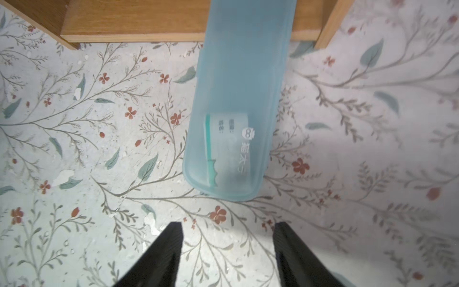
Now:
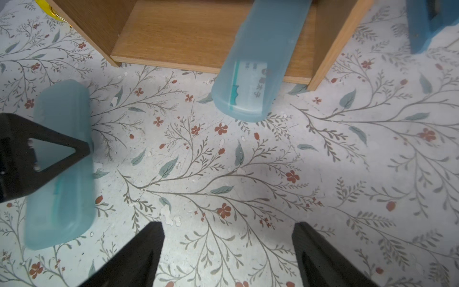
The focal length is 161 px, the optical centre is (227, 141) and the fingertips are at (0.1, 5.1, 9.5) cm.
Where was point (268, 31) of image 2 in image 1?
out of view
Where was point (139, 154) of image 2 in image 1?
[112, 156]
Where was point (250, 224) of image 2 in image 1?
[250, 229]
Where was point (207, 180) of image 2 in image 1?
[195, 179]
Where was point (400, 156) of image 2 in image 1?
[447, 126]
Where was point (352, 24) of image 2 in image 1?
out of view
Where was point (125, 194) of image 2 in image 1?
[103, 204]
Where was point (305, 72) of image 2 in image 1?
[312, 23]
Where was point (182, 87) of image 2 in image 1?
[154, 66]
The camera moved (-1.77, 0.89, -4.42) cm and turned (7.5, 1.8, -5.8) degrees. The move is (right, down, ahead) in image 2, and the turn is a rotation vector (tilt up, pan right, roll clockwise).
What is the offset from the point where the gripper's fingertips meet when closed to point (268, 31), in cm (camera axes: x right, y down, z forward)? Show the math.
Match in image 1: out of view, so can't triangulate
Depth by eye: about 21.5 cm
Right of the camera: about 5.6 cm
Down from the camera: about -13.7 cm
From the fingertips = (right, down, depth) - fingertips = (5.6, -13.7, 21.5) - (0.1, 5.1, 9.5) = (5.5, -18.8, 12.0) cm
Between the fingers? no
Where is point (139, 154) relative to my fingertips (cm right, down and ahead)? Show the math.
Match in image 1: (112, 156)
Lens distortion: small
Corrected for the turn = (112, 156) rotated by (-7.5, -1.8, 5.8) degrees = (100, 166)
Disparity in x = 100 - 139 = -39 px
Pixels from centre = 100 - 227 = -127 px
Depth = (focal length * move right - pixels from centre * move ahead) / disparity = (161 * (-1.77) - (-127) * (-4.42)) / (-39) = (-284.97 - 561.34) / (-39) = -846.31 / (-39) = 21.7 cm
Right of the camera = (x - centre x) * depth / focal length = (139 - 227) * 21.7 / 161 = -11.9 cm
Down from the camera = (y - centre y) * depth / focal length = (154 - 141) * 21.7 / 161 = 1.8 cm
From the fingertips = (right, down, depth) - fingertips = (-11.9, 1.8, 21.7) - (0.1, 5.1, 9.5) = (-12.0, -3.3, 12.2) cm
Between the fingers? no
